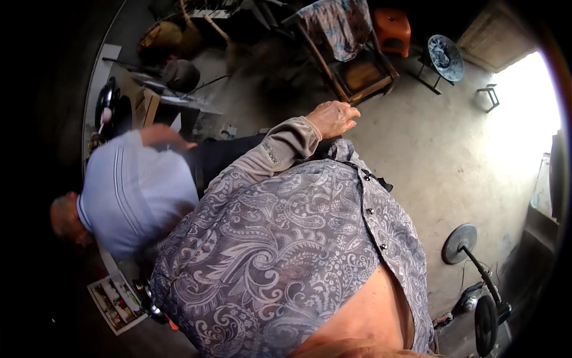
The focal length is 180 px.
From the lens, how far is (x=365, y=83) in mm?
834

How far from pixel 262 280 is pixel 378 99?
4.316 feet

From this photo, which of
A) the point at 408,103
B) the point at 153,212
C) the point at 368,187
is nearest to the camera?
the point at 368,187

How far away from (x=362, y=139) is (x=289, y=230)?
1191 mm

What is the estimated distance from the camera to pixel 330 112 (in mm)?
338

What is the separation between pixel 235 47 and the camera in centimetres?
118.4

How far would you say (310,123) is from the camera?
33.0 cm

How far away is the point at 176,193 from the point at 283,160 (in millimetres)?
387

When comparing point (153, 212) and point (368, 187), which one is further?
point (153, 212)

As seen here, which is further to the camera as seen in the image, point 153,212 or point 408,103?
point 408,103

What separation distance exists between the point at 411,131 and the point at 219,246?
132.7cm

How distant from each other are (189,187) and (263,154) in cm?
37.0

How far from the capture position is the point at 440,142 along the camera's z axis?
3.006 ft

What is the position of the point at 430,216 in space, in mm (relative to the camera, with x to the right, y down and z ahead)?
(1088, 298, 1012)

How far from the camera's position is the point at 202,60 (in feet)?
5.373

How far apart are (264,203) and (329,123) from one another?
0.746 ft

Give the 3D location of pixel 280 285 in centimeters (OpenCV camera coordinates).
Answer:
(-0.2, 8.9, 13.0)

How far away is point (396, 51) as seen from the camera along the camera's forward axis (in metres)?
0.908

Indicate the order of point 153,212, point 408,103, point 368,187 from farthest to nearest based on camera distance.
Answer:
point 408,103
point 153,212
point 368,187

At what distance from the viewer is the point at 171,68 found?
1.286 m

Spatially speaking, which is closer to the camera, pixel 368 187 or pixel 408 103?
pixel 368 187

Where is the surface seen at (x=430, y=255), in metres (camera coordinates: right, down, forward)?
(1.180, 0.640, 1.010)

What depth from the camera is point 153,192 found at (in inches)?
17.70
